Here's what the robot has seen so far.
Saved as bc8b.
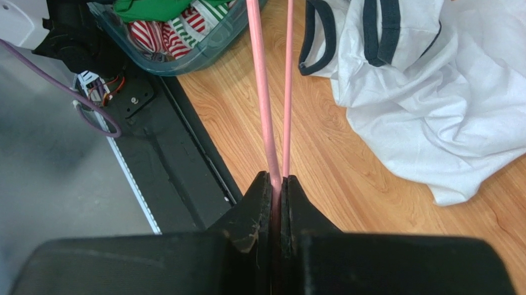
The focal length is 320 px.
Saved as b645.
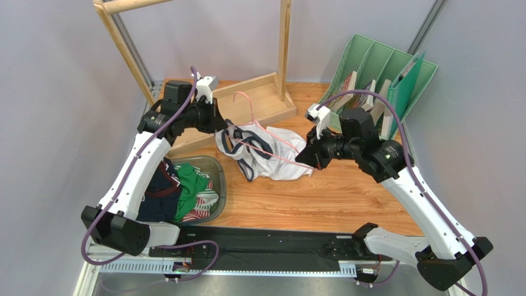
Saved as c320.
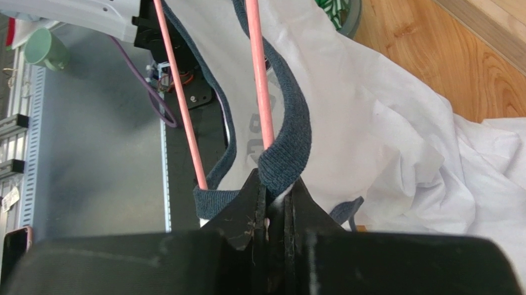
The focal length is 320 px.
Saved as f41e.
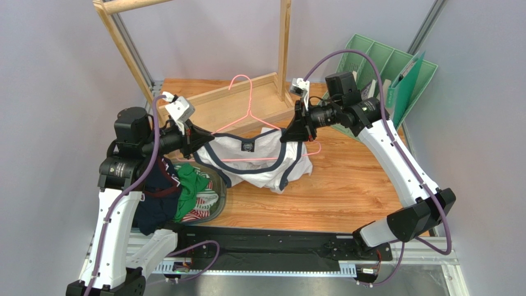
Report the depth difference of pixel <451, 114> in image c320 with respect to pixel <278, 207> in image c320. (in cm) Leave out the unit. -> 25.6
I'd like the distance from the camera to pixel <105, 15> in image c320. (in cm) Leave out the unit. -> 45.4
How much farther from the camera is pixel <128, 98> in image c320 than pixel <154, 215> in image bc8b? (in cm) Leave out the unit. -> 16.3
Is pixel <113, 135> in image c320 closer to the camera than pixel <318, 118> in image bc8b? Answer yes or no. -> no
